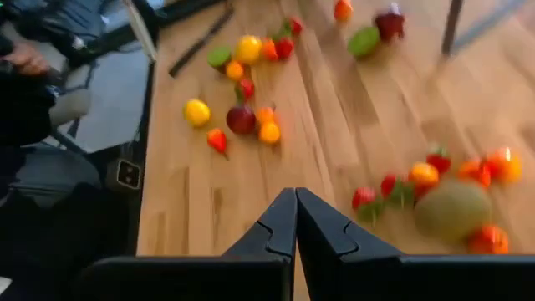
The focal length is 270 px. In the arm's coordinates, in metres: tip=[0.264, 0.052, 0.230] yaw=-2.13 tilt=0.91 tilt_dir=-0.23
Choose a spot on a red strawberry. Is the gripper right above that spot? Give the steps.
Red strawberry: at (282, 44)
Going straight down, the gripper lands at: (364, 257)
Error right in the picture ≈ -0.082 m
Error up in the picture ≈ 0.345 m
Picture right, in the arm's axes = (cos(yaw), sin(yaw)) = (cos(-2.13), sin(-2.13)) = (-0.531, -0.848)
Picture up, in the arm's axes = (-sin(yaw), cos(yaw)) = (0.848, -0.531)
Move = error right · picture right + error up · picture up = -0.082 · (-0.531, -0.848) + 0.345 · (0.848, -0.531) = (0.336, -0.114) m
Goal = tip + move = (0.264, 0.052) + (0.336, -0.114) = (0.600, -0.062) m
Distance to move = √(0.336² + (-0.114)²) = 0.355 m
Lined up (within 0.02 m)? 0.355 ≥ 0.02, so no
